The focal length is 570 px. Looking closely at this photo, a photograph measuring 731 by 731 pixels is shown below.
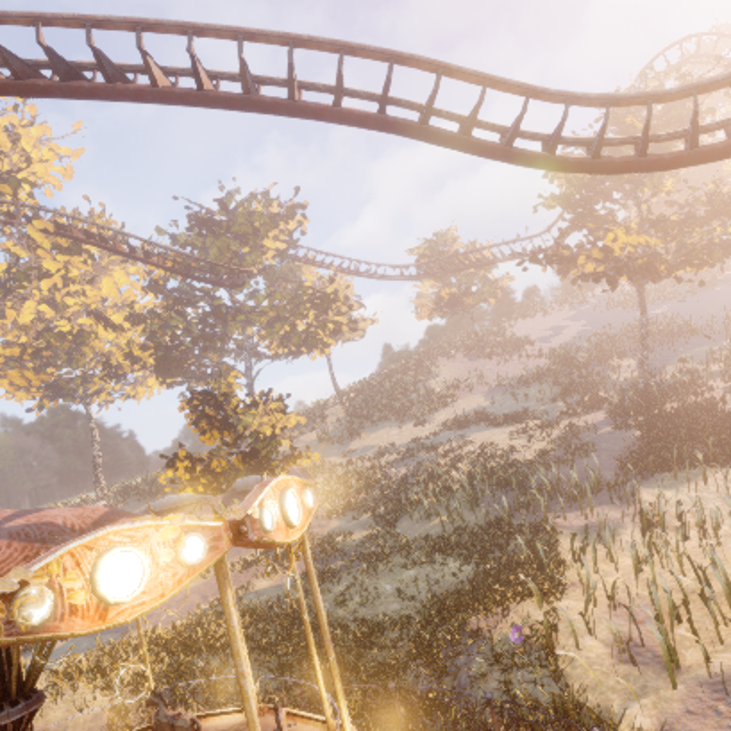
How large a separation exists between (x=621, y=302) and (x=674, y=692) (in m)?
52.9

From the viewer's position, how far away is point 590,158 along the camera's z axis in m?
11.5

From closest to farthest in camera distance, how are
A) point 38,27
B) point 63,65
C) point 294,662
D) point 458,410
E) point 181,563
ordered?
point 181,563
point 38,27
point 63,65
point 294,662
point 458,410

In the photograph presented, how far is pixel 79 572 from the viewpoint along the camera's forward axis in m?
3.95

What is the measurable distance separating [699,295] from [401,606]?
160ft

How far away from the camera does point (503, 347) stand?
54.2 meters

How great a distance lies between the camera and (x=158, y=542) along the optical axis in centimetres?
437

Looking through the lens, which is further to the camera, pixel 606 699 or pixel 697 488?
pixel 697 488

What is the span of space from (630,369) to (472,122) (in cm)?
3023

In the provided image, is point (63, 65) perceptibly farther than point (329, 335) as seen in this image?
No

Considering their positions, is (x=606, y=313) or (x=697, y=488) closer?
(x=697, y=488)

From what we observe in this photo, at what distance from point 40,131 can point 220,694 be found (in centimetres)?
4051

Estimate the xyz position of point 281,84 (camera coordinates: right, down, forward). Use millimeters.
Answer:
(-1855, -6192, 12444)

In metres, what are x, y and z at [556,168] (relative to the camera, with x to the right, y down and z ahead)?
(3.92, -4.04, 11.67)

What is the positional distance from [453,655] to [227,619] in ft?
30.7

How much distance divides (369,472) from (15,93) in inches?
949

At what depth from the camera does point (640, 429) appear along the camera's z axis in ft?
84.2

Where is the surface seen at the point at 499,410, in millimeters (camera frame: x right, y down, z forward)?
(8843, 2925, 37964)

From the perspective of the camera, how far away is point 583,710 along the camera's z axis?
9.93m

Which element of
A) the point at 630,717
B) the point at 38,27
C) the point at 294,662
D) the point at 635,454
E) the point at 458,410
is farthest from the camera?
the point at 458,410

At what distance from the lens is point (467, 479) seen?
2455 centimetres

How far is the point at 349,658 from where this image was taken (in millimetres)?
13611

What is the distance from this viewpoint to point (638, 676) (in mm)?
10037
